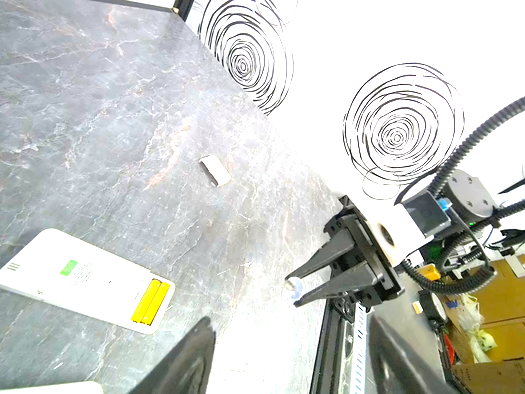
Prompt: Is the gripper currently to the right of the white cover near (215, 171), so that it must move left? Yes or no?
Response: yes

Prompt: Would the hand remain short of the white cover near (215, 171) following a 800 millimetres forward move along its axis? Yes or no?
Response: no

